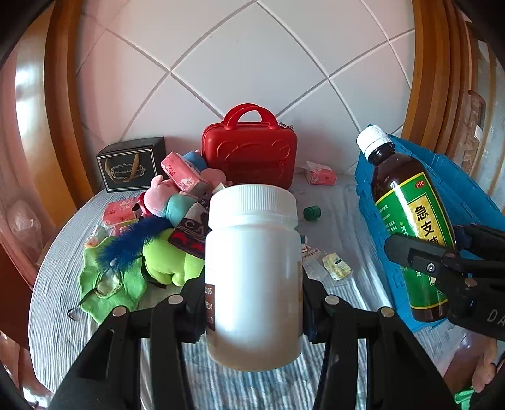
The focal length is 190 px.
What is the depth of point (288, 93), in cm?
58.6
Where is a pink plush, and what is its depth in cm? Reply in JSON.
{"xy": [157, 197], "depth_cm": 39.3}
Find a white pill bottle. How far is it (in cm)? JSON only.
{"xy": [253, 247], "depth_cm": 8.1}
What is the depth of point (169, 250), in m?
0.347
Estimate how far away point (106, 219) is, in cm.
47.0
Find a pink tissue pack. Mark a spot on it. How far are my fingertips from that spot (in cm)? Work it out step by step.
Where the fingertips would meet: pixel (250, 263), depth: about 13.1 cm
Pink tissue pack: pixel (186, 177), depth: about 42.1 cm
Forward = object depth - fingertip depth = 42.1 - 13.1 = 29.0 cm
Right of the fingertips: about -14.6 cm
Down from the fingertips: about -11.6 cm
Straight-line distance = sqrt(forward^2 + right^2 + down^2) = sqrt(29.0^2 + (-14.6)^2 + (-11.6)^2) = 34.5 cm
